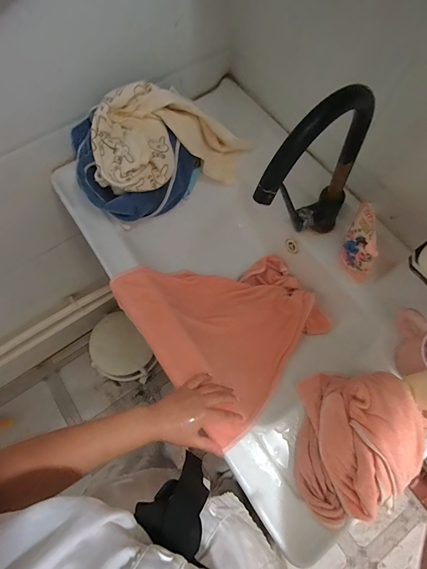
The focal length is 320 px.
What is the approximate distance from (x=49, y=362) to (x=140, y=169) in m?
1.018

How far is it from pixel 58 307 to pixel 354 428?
93.5 cm

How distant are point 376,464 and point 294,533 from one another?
0.482 ft

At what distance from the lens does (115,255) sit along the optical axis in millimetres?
660

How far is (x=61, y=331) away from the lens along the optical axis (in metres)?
1.090

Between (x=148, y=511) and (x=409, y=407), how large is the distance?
0.363 metres

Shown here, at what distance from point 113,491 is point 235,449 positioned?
17.7 centimetres

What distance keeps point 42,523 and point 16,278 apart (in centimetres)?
74.7

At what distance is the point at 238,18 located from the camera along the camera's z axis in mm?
609

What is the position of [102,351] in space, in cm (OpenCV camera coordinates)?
(-40.8, 24.7, 118.1)

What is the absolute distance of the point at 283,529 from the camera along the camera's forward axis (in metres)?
0.439

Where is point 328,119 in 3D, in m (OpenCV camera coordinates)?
(0.115, -0.166, 0.321)

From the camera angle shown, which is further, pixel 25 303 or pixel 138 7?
pixel 25 303

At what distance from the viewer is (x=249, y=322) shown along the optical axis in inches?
24.67

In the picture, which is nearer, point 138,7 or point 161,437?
point 161,437

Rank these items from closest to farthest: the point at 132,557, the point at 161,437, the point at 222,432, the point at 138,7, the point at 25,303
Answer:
the point at 132,557 → the point at 161,437 → the point at 222,432 → the point at 138,7 → the point at 25,303

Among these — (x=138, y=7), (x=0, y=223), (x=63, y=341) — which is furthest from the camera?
(x=63, y=341)

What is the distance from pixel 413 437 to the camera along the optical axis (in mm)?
428

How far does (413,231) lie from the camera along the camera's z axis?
539 mm

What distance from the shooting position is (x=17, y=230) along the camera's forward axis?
29.11 inches

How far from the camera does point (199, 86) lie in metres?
0.715

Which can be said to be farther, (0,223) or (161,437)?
(0,223)

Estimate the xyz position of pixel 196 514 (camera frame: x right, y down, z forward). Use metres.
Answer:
(-0.017, 0.237, 0.331)
